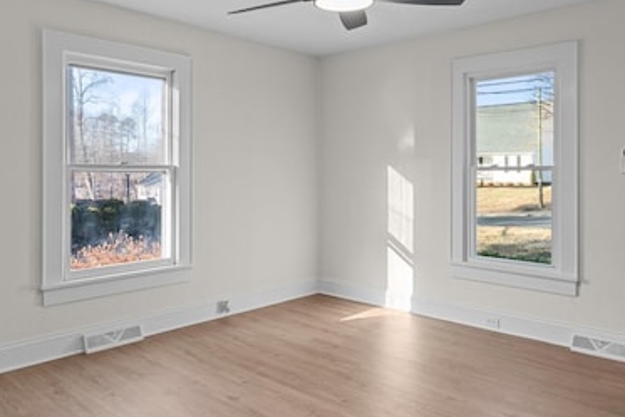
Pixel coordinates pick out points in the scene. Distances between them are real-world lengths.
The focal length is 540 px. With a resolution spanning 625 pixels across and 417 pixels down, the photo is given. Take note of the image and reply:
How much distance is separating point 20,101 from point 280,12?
1958mm

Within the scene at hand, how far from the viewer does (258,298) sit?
5.47 metres

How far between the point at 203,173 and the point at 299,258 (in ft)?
4.81

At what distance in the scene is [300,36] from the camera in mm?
5057

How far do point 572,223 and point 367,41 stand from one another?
2.55 m

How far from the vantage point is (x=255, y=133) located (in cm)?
541

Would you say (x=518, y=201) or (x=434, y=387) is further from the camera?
(x=518, y=201)

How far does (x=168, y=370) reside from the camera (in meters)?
3.85

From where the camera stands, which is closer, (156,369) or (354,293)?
(156,369)

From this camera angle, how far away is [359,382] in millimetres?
3481

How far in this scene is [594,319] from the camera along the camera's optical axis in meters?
3.87

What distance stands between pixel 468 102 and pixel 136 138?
2834 mm

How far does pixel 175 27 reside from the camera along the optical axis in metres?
4.77

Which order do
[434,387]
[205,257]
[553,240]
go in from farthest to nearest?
[205,257], [553,240], [434,387]

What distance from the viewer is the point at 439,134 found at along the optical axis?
486 cm

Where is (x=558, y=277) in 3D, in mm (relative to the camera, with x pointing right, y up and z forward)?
(1936, -541, 4052)

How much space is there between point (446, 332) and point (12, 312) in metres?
3.22

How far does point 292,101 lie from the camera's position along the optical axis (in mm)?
5715

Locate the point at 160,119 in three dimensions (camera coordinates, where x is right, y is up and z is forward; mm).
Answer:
(-1281, 761, 4851)

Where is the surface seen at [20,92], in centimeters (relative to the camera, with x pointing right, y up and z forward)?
(-197, 79, 400)

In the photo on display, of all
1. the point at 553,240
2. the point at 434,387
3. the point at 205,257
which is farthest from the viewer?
the point at 205,257

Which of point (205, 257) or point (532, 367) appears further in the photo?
point (205, 257)

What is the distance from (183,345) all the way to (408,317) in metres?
1.97
